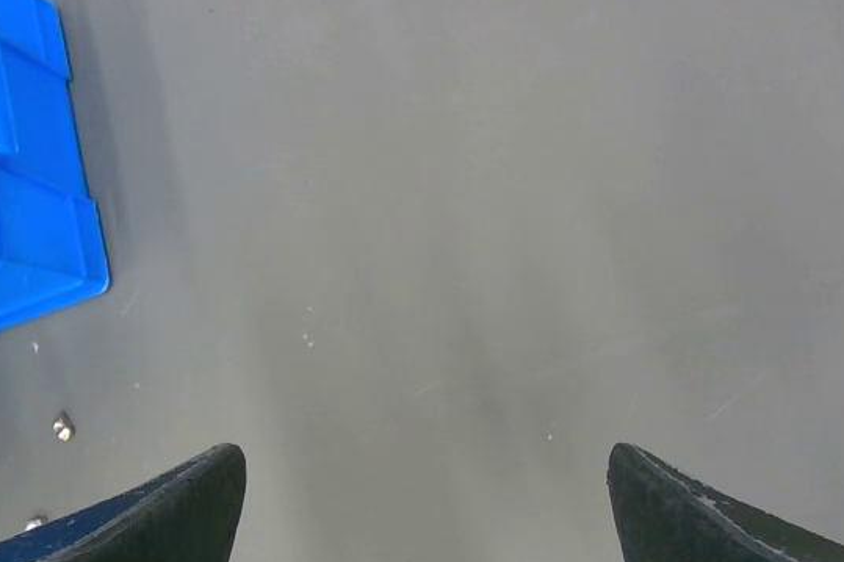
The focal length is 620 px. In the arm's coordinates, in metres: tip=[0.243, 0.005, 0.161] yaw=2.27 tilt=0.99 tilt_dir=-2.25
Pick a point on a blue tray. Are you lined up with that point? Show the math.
Blue tray: at (21, 234)
Where the gripper would land, going straight down: (513, 445)
Gap right in the image ≈ -0.232 m
Gap up in the image ≈ 0.100 m
Image right, in the arm's axes = (cos(yaw), sin(yaw)) = (cos(2.27), sin(2.27)) = (-0.644, 0.765)
Image up, in the arm's axes = (-sin(yaw), cos(yaw)) = (-0.765, -0.644)
Move = gap right × image right + gap up × image up = -0.232 × (-0.644, 0.765) + 0.100 × (-0.765, -0.644) = (0.073, -0.242) m
Goal = tip + move = (0.243, 0.005) + (0.073, -0.242) = (0.316, -0.237) m
Length of the move = √(0.073² + (-0.242)²) = 0.253 m
Lined up (within 0.02 m)? 0.253 ≥ 0.02, so no
